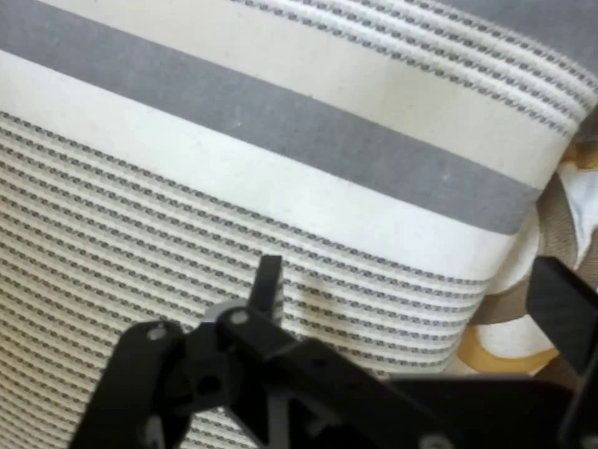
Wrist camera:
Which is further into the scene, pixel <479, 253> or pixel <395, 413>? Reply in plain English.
Ranking pixel <479, 253> and pixel <395, 413> by depth, the farther comes out as pixel <479, 253>.

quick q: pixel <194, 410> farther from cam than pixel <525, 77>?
no

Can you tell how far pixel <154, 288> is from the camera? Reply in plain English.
Looking through the camera, pixel <154, 288> is about 20.5 cm away.

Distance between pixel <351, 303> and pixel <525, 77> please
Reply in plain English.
The actual distance between pixel <351, 303> and pixel <525, 77> is close to 11.6 cm.

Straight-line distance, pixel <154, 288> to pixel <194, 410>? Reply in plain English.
The direct distance between pixel <154, 288> and pixel <194, 410> works out to 9.9 cm.

